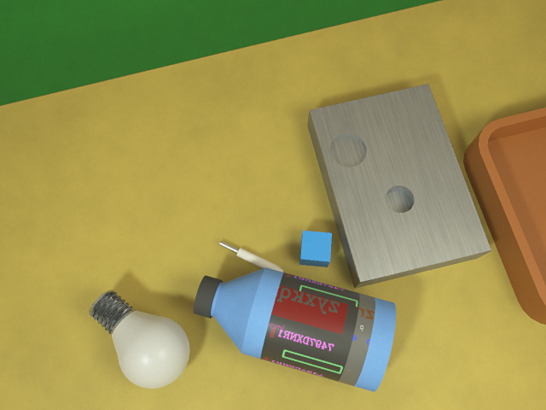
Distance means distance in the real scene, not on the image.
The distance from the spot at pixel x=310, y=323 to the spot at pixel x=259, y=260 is 8.9 centimeters.
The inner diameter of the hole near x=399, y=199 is 2.3 centimeters.
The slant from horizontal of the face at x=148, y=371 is 34 deg.
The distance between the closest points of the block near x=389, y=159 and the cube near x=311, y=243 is 0.9 centimeters.
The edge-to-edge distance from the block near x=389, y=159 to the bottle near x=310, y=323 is 0.9 centimeters.
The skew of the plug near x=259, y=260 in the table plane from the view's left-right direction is 26 deg.
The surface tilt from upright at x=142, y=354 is 81 deg.
